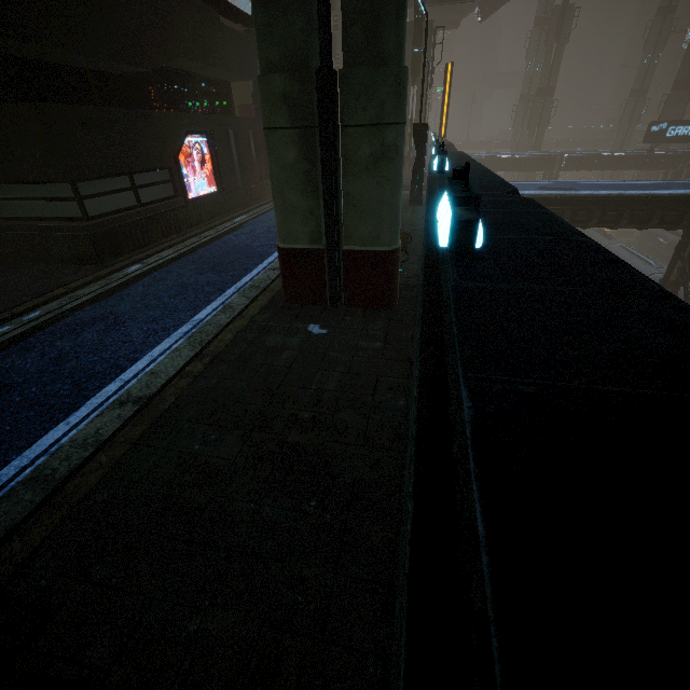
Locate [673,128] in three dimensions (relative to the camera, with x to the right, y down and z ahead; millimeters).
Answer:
(33929, -22341, 35656)

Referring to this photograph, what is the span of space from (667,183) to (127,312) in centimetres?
2537

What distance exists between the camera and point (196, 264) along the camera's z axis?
8.98m

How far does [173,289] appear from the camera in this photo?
24.8ft

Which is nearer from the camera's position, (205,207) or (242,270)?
(242,270)

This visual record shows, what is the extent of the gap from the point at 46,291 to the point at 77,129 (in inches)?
156

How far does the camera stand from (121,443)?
3734 mm

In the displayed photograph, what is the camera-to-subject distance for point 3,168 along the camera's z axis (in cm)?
815

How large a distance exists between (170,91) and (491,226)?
14827mm

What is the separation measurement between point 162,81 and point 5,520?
14.7m

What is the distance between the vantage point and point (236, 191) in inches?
598

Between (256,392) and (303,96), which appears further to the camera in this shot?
(303,96)

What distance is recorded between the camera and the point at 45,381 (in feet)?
15.7

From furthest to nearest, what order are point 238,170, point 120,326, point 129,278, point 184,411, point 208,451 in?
point 238,170 → point 129,278 → point 120,326 → point 184,411 → point 208,451

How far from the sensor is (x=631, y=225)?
1775 cm

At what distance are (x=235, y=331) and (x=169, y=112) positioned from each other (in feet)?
31.5

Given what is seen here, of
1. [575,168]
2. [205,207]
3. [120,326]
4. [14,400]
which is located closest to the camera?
[14,400]

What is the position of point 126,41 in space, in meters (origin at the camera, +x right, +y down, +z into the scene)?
(-5.86, -8.14, 9.26)

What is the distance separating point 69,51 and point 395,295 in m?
9.34

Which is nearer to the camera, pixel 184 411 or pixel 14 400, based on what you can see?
pixel 184 411

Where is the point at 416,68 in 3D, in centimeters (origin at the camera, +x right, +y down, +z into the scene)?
(501, -1933, 2411)

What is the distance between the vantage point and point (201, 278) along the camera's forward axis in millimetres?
8086

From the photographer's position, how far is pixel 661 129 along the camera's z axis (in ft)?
118
